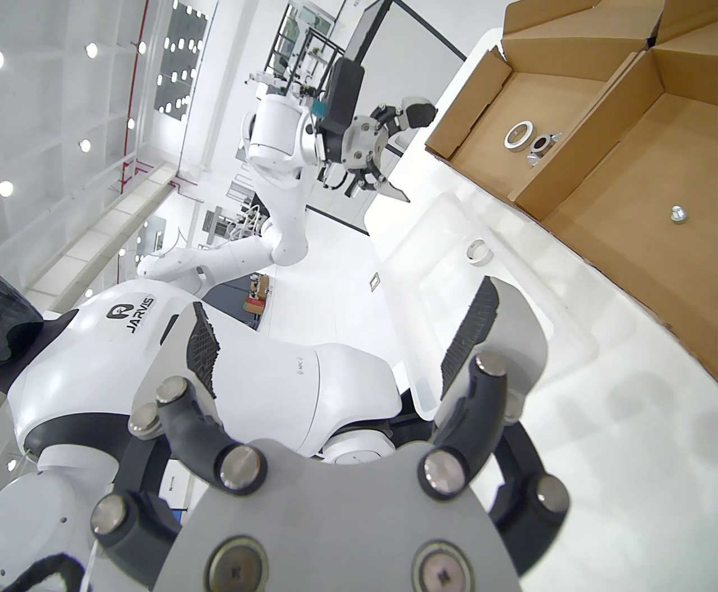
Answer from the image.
Camera-to-pixel (133, 471) range?
Options: 0.03 m | 0.06 m
Answer: 0.06 m
Depth-wise, pixel (156, 195) or pixel (354, 277): which comes first?
Options: pixel (156, 195) | pixel (354, 277)
Answer: pixel (354, 277)
camera to pixel (54, 189) distance pls
Options: 6.42 m | 2.46 m | 3.98 m
Answer: 3.98 m
How far into the scene is pixel (613, 447), counting from the camera?
Options: 0.42 m | 0.07 m | 0.13 m | 0.23 m
Answer: 0.23 m
Depth of pixel (132, 378) from the viewer?
Options: 0.34 m | 0.22 m
Answer: 0.34 m
